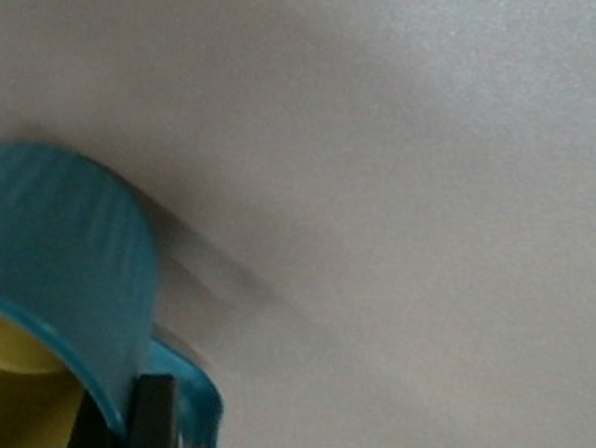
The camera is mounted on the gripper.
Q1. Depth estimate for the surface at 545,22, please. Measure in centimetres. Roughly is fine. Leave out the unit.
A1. 20

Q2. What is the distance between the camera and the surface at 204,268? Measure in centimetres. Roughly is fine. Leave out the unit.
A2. 22

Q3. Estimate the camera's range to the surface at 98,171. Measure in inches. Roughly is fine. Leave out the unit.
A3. 8

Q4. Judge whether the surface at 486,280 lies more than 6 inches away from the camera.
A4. yes

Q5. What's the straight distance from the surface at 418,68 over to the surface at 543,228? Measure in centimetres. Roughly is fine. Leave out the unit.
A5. 6

